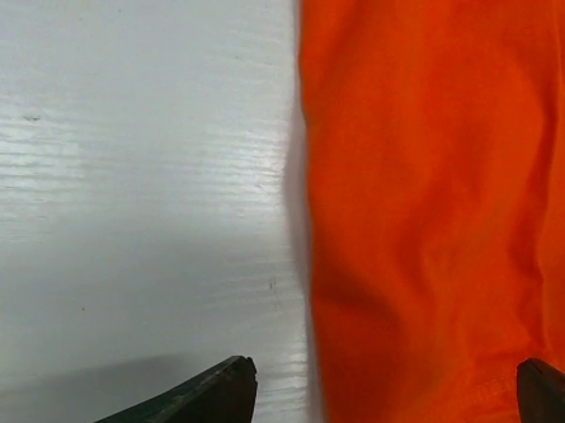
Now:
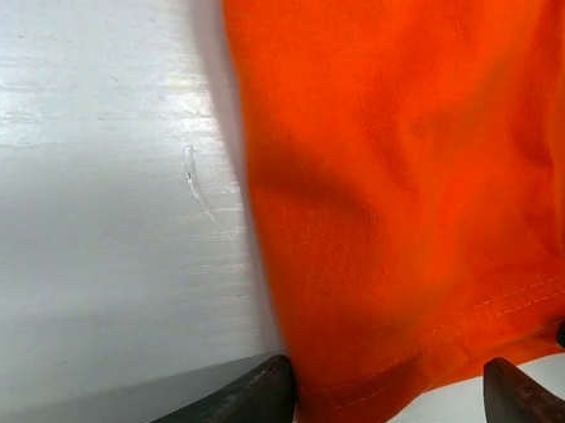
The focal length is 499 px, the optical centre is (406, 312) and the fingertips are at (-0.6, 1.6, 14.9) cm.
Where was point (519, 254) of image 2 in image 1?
[513, 347]
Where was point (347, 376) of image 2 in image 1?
out of view
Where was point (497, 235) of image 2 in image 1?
[494, 333]
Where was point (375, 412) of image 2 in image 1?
out of view
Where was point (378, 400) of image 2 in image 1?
out of view
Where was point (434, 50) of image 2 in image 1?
[449, 201]
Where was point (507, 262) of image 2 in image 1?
[502, 353]
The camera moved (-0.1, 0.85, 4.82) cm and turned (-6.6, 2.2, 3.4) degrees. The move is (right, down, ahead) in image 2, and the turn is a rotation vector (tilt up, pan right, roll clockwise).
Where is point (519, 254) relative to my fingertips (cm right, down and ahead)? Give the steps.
In image 1: (513, 347)
Lens distortion: small
Without the rotation = (513, 347) rotated by (6.6, -2.2, -3.4) degrees = (493, 284)
Parallax in y = 284 − 254 = 30 px
Pixels from centre = 284 − 312 = -28 px
Depth = (focal length × move down − pixels from centre × move ahead) / parallax = (499 × 0.85 − (-28) × 4.82) / 30 = (424.15 − (-134.96)) / 30 = 559.11 / 30 = 18.6 cm
Right of the camera = (x − centre x) × depth / focal length = (519 − 406) × 18.6 / 499 = 4.2 cm
Down from the camera = (y − centre y) × depth / focal length = (254 − 312) × 18.6 / 499 = -2.2 cm
Offset = (right, down, depth) − fingertips = (4.2, -2.2, 18.6) − (-0.6, 1.6, 14.9) = (4.8, -3.8, 3.7) cm
Is that point where the fingertips would close? no
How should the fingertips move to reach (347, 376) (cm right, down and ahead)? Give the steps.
In image 1: out of view, so can't triangulate
Depth ≈ 14.7 cm
Right of the camera = (x − centre x) × depth / focal length = (347 − 406) × 14.7 / 499 = -1.7 cm
Down from the camera = (y − centre y) × depth / focal length = (376 − 312) × 14.7 / 499 = 1.9 cm
Offset = (right, down, depth) − fingertips = (-1.7, 1.9, 14.7) − (-0.6, 1.6, 14.9) = (-1.1, 0.3, -0.2) cm
Is that point where the fingertips would close? yes
